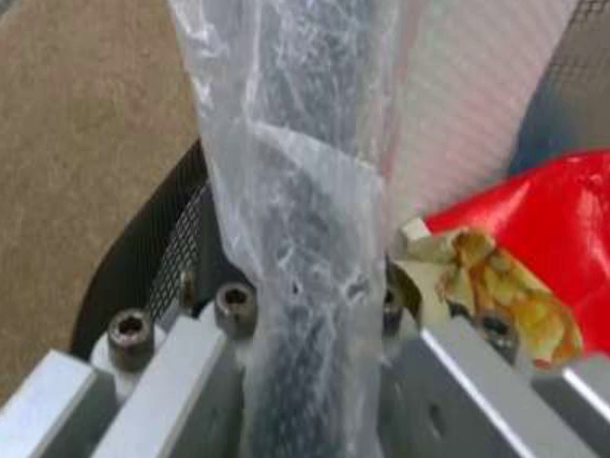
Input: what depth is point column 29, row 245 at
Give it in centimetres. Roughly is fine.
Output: 38 cm from the camera.
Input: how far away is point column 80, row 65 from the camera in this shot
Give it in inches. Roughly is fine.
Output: Point column 80, row 65 sits about 18 in away.
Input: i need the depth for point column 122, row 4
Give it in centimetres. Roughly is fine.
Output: Estimated at 51 cm.
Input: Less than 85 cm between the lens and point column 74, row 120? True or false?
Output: true
